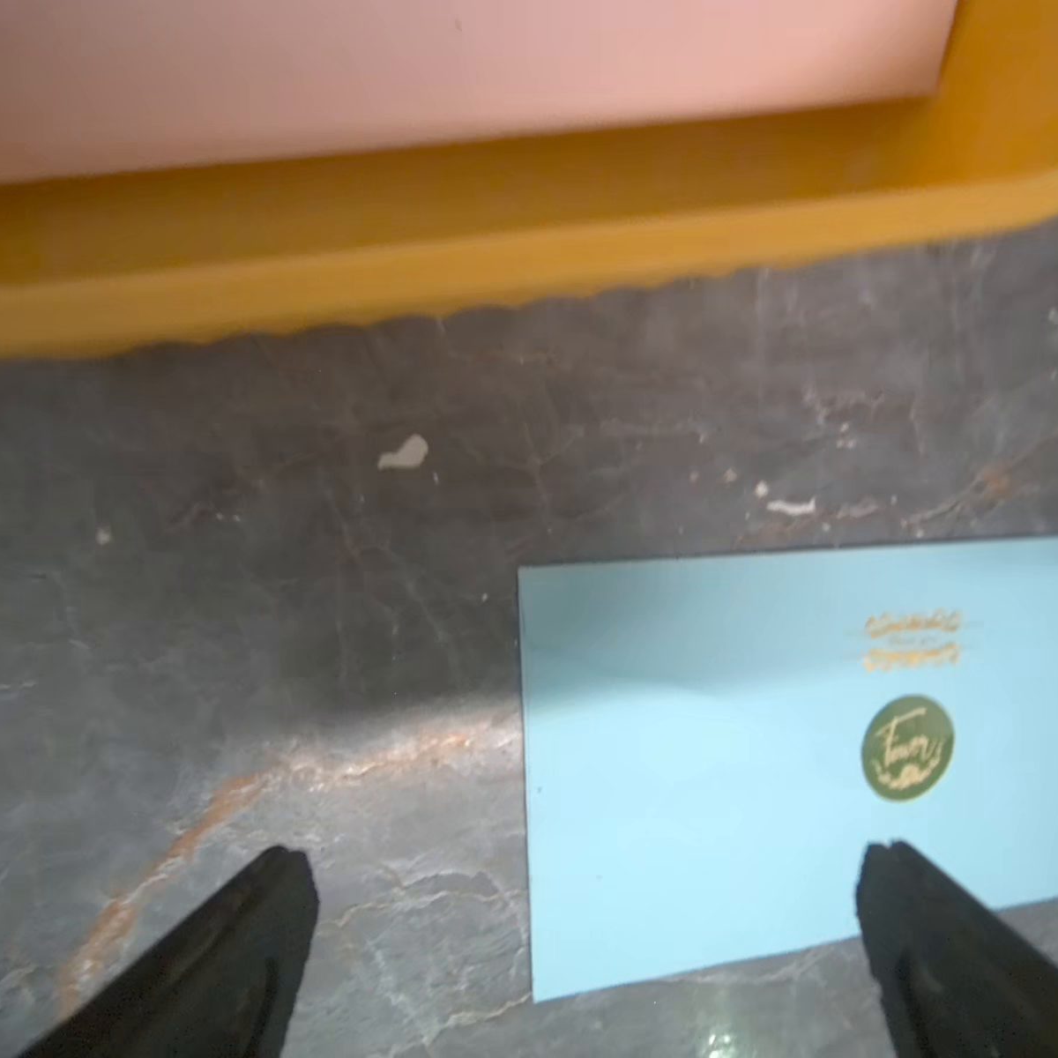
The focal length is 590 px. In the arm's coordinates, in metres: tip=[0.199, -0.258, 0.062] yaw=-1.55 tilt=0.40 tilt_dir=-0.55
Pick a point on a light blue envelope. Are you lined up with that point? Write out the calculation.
Light blue envelope: at (709, 674)
Going straight down, the gripper lands at: (534, 716)
Gap right in the image ≈ 0.047 m
Gap up in the image ≈ 0.006 m
Image right, in the arm's axes = (cos(yaw), sin(yaw)) = (cos(-1.55), sin(-1.55)) = (0.021, -1.000)
Image up, in the arm's axes = (-sin(yaw), cos(yaw)) = (1.000, 0.021)
Move = gap right * image right + gap up * image up = 0.047 * (0.021, -1.000) + 0.006 * (1.000, 0.021) = (0.007, -0.047) m
Goal = tip + move = (0.199, -0.258) + (0.007, -0.047) = (0.206, -0.305) m
Distance to move = sqrt(0.007^2 + (-0.047)^2) = 0.048 m
Lined up (within 0.02 m)? 0.048 >= 0.02, so no
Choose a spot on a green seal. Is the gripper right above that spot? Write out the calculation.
Green seal: at (903, 755)
Going straight down, the gripper lands at: (534, 716)
Gap right in the image ≈ 0.108 m
Gap up in the image ≈ -0.021 m
Image right, in the arm's axes = (cos(yaw), sin(yaw)) = (cos(-1.55), sin(-1.55)) = (0.021, -1.000)
Image up, in the arm's axes = (-sin(yaw), cos(yaw)) = (1.000, 0.021)
Move = gap right * image right + gap up * image up = 0.108 * (0.021, -1.000) + (-0.021) * (1.000, 0.021) = (-0.019, -0.108) m
Goal = tip + move = (0.199, -0.258) + (-0.019, -0.108) = (0.180, -0.366) m
Distance to move = sqrt((-0.019)^2 + (-0.108)^2) = 0.110 m
Lined up (within 0.02 m)? 0.110 >= 0.02, so no
